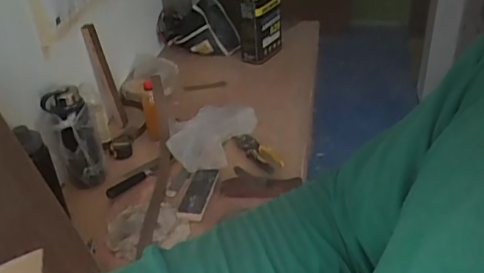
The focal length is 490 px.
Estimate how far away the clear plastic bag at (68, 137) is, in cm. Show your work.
Opposite edges: (58, 87), (94, 186)
Real span across the view: about 25.2 cm
Span in pixels = sqrt((94 - 58)^2 + (186 - 87)^2) = 105 px
Depth = focal length * real span / span in pixels = 490 * 25.2 / 105 = 117.6 cm
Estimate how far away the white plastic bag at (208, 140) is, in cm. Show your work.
Opposite edges: (168, 122), (257, 122)
Real span across the view: about 24.2 cm
Span in pixels = 257 - 168 = 89 px
Depth = focal length * real span / span in pixels = 490 * 24.2 / 89 = 133.2 cm
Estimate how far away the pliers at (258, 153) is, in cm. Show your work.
Opposite edges: (240, 135), (280, 167)
Real span across the view: about 13.4 cm
Span in pixels = sqrt((280 - 240)^2 + (167 - 135)^2) = 51 px
Depth = focal length * real span / span in pixels = 490 * 13.4 / 51 = 128.7 cm
